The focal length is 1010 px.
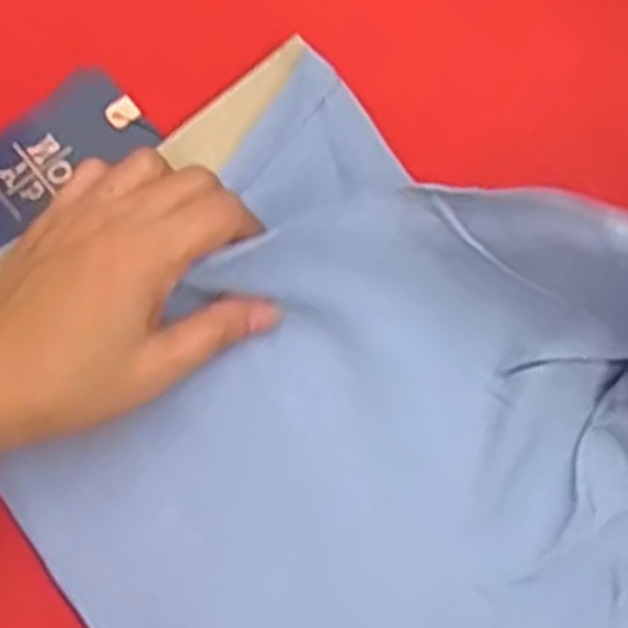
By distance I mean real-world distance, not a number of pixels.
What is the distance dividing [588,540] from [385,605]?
7.8 cm

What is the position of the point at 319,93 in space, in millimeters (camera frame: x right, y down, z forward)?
(2, -89, 410)

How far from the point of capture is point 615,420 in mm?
368

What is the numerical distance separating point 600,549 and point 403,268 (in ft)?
0.41

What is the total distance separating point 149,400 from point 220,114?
0.410 feet

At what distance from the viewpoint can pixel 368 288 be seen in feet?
1.29

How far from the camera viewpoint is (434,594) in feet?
1.20

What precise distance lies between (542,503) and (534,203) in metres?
0.12

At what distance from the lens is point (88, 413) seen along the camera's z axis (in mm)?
364

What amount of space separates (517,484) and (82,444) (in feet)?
0.52

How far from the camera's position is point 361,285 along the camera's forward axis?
396mm

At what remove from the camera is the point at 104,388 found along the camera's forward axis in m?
0.36

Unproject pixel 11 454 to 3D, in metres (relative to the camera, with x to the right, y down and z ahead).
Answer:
(-0.106, 0.049, 0.360)

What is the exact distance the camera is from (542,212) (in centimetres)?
31.4

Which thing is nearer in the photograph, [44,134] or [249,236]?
[249,236]

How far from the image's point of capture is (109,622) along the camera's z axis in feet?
1.18

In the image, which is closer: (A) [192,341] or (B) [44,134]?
(A) [192,341]

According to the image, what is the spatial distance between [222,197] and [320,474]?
0.11m

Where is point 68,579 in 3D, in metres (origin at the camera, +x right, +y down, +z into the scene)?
(-0.087, 0.094, 0.363)

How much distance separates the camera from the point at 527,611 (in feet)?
1.20
